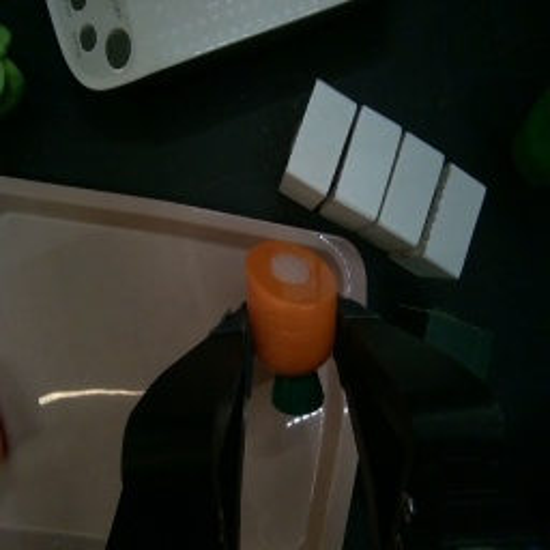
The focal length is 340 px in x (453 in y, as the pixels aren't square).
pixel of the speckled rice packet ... no speckled rice packet visible
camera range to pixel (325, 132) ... 168 millimeters
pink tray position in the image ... (108, 301)
